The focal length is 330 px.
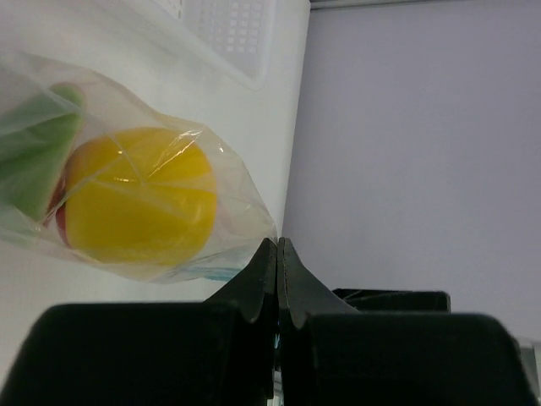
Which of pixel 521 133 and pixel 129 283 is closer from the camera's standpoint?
pixel 129 283

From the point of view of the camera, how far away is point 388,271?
2.566ft

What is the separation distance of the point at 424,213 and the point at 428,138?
17.4 centimetres

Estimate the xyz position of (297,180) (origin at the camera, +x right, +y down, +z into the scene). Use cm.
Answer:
(5.9, -6.0, 87.1)

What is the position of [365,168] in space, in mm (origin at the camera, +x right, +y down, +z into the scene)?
(223, -85, 810)

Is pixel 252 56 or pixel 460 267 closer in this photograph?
pixel 252 56

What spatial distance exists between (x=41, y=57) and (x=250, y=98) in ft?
1.210

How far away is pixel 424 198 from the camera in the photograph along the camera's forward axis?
0.759 metres

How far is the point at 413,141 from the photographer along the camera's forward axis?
772 millimetres

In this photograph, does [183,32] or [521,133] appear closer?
[183,32]

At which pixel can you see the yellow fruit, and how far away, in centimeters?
(135,203), 16.8 centimeters

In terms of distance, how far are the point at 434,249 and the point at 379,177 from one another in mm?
208

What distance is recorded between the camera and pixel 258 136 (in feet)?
2.089

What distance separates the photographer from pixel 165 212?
6.66 inches

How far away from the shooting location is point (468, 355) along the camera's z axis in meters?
0.030

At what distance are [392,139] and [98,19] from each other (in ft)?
2.175

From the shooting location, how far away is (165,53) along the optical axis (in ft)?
1.234

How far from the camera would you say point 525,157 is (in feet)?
2.260
